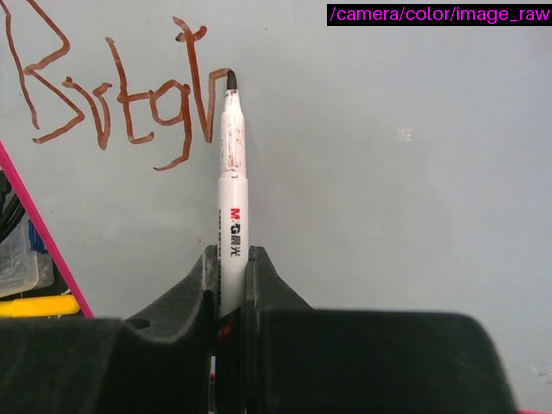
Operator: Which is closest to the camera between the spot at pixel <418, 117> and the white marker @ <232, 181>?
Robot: the white marker @ <232, 181>
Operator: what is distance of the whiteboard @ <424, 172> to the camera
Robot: ~15.8 cm
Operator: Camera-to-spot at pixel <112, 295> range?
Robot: ~21.2 cm
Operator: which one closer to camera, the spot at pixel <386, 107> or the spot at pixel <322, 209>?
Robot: the spot at pixel <386, 107>
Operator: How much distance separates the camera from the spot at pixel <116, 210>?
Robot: ~17.0 cm
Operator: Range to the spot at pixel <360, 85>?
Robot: ~13.2 cm
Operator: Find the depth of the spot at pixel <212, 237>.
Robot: ~17.9 cm
